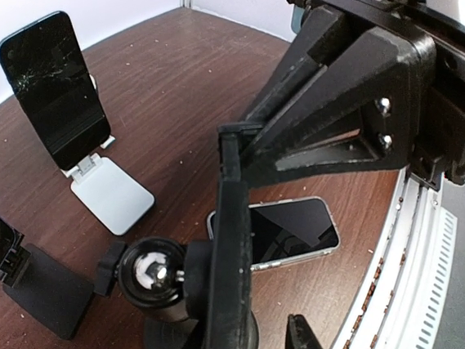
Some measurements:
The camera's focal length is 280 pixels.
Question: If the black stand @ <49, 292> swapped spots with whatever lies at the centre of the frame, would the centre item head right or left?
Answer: left

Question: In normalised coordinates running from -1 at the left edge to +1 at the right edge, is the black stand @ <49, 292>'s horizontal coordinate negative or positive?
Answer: negative

